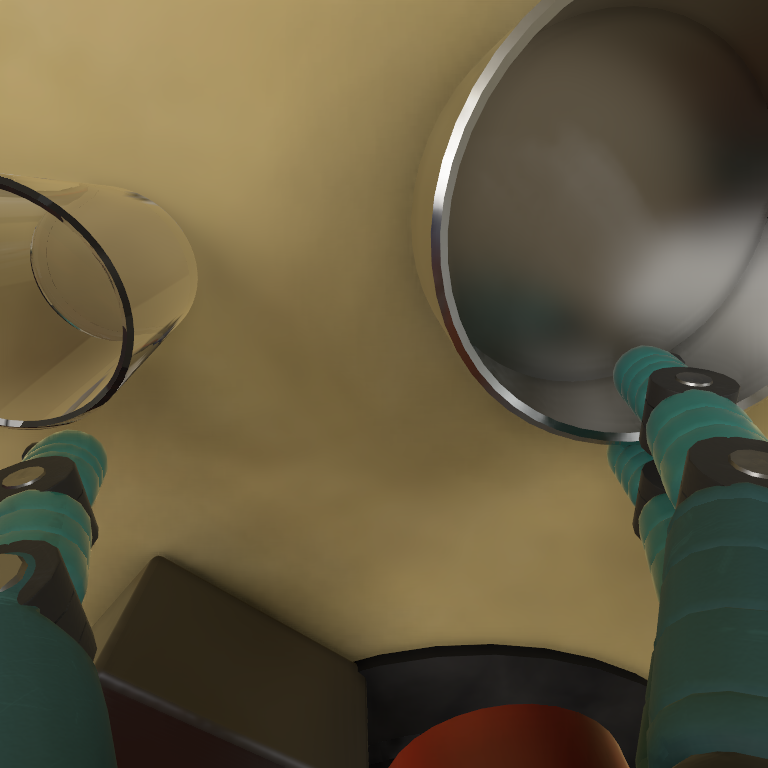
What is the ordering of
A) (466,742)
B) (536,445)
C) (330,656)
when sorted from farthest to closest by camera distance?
(330,656) > (536,445) > (466,742)

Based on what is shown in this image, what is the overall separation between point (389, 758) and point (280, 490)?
138 mm

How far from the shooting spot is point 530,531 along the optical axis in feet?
0.591

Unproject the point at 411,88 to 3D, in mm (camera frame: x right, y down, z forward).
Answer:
(7, -75, 123)

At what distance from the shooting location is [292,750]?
0.153 meters

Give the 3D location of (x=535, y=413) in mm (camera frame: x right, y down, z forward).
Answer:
(37, 7, 118)

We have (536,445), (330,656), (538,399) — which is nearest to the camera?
(538,399)

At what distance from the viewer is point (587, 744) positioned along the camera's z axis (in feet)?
0.250

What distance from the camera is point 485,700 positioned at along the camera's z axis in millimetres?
206

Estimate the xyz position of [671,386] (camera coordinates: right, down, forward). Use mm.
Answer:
(58, 1, 98)

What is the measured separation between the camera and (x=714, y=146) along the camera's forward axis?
0.129m

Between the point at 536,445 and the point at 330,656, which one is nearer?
the point at 536,445

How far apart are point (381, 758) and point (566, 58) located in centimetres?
26.3

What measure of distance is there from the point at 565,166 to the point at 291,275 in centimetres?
8.0

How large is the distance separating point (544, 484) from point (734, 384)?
0.277ft

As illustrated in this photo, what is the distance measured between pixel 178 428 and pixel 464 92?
12.5 centimetres

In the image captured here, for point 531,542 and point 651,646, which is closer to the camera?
point 531,542

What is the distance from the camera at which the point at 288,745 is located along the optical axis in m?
0.153

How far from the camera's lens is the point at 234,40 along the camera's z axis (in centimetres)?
11.7

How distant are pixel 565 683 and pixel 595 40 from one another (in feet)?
0.751

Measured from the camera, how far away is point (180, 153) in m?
0.126

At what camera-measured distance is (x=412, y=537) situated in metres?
0.178
